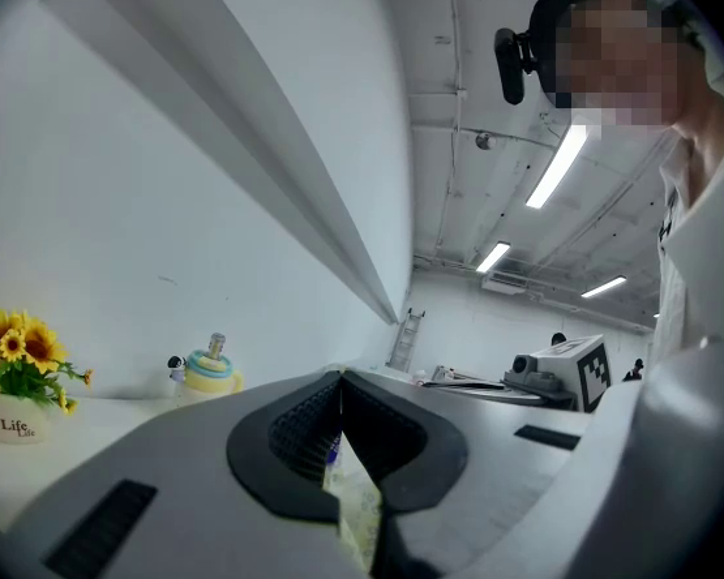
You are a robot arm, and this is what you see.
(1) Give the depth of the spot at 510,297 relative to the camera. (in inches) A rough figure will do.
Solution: 158
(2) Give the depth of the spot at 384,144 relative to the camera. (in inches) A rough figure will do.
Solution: 35
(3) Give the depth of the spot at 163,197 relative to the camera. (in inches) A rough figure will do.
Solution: 9
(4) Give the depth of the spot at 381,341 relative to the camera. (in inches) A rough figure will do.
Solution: 123
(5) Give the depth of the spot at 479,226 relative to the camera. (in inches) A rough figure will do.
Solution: 117
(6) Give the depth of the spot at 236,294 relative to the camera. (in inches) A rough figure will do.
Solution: 19
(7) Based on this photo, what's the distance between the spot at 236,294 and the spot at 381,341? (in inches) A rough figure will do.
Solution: 112
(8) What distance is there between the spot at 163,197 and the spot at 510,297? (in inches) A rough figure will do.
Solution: 210
